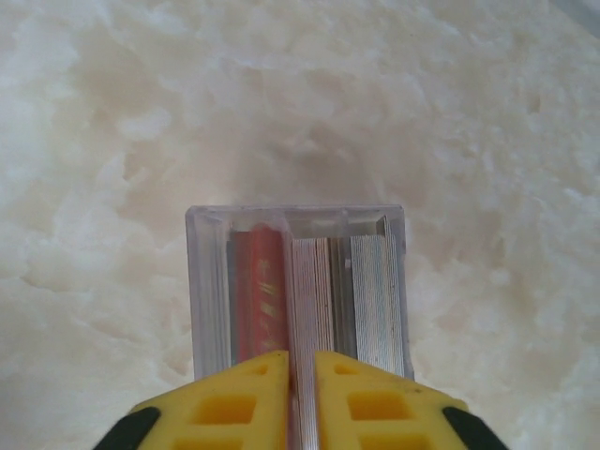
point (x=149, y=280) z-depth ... 0.18 metres.
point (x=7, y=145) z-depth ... 0.17 metres.
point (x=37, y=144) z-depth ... 0.17 metres.
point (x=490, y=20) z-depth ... 0.26 metres.
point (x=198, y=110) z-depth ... 0.19 metres.
